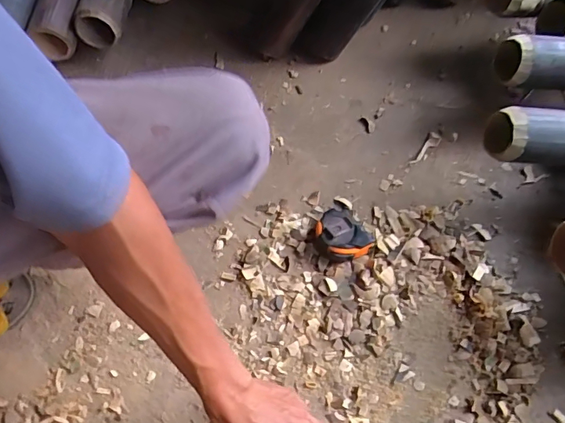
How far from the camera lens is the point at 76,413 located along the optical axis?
49.9 cm

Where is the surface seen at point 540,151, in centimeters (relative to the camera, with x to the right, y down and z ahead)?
(28.2, -6.6, 49.7)

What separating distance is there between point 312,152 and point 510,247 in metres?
0.293

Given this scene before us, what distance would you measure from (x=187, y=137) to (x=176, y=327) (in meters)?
0.143

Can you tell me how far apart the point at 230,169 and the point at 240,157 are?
1.2 centimetres

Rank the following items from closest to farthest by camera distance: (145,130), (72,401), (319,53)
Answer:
(145,130), (72,401), (319,53)

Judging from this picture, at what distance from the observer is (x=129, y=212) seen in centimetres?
29.3

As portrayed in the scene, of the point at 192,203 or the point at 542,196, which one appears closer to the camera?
the point at 192,203

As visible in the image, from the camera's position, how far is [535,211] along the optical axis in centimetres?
61.9

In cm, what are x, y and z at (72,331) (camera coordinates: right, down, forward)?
(-24.9, 14.2, 53.7)

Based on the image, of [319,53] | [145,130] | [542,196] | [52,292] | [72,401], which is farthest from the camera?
[319,53]

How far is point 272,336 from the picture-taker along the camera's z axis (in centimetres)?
54.6

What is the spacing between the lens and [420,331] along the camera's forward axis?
0.556 meters

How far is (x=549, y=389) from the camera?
0.532 m

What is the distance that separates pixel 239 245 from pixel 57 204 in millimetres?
348

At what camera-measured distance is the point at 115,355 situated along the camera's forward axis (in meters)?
0.528

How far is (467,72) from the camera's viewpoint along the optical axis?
688mm

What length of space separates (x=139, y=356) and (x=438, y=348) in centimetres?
35.5

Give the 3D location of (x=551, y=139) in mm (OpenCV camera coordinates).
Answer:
(289, -77, 489)

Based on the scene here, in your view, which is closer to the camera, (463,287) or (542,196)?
(463,287)

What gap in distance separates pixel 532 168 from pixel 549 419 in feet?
1.054

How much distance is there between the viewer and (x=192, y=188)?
36.8cm

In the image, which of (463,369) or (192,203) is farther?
(463,369)
